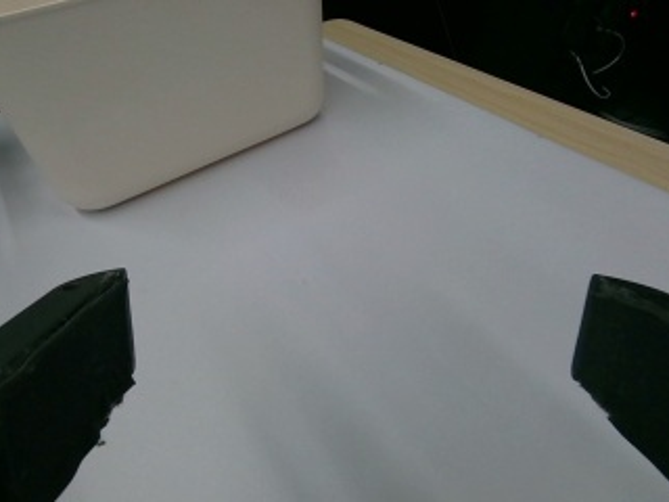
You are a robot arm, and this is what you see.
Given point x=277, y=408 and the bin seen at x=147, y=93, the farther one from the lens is the bin seen at x=147, y=93.
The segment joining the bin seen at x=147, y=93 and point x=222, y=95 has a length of 0.06 m.
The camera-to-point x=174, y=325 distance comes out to 0.27 m.
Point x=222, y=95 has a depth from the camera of 0.34 m.
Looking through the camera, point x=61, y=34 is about 0.25 m away.
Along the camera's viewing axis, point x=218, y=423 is 0.23 m out.
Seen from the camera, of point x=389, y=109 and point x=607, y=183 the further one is point x=389, y=109.
